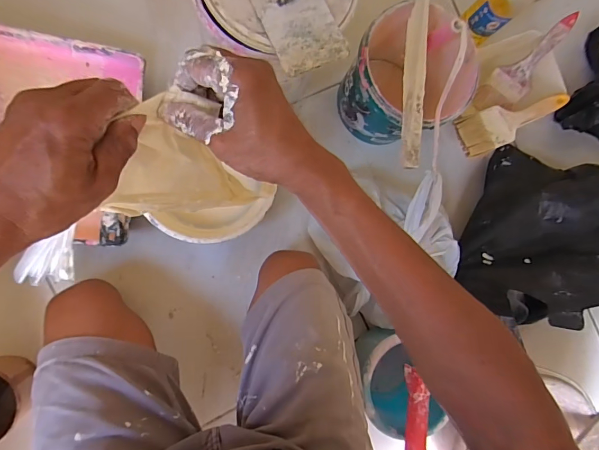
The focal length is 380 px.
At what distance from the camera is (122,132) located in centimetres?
25.2

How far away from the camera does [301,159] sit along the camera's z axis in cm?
25.3

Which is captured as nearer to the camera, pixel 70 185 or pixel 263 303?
pixel 70 185

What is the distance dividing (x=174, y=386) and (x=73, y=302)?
167 millimetres

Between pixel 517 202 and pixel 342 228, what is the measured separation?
453 mm

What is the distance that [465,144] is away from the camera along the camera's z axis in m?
0.575

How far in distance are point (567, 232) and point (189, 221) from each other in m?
0.585

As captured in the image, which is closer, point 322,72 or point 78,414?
point 78,414

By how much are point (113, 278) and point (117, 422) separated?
226 mm

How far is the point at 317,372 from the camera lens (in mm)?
436

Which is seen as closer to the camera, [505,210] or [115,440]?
[115,440]

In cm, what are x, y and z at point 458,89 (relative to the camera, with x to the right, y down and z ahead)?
(22.6, -19.2, 53.8)

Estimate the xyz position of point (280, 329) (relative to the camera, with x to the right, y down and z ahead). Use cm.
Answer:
(-2.4, 13.2, 47.6)

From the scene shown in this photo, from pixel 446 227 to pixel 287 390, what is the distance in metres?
0.306

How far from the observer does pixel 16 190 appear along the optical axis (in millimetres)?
211

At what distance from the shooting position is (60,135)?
0.212m

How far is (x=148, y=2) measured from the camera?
588 millimetres

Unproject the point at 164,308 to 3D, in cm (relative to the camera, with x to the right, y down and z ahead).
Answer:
(-20.9, 13.0, 59.1)

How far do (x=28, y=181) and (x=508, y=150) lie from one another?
0.683 metres

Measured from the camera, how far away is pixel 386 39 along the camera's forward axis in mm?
587

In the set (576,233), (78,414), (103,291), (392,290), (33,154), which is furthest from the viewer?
(576,233)

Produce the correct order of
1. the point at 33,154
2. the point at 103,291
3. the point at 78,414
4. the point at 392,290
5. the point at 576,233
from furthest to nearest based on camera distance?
the point at 576,233, the point at 103,291, the point at 78,414, the point at 392,290, the point at 33,154

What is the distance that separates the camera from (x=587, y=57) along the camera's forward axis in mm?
725
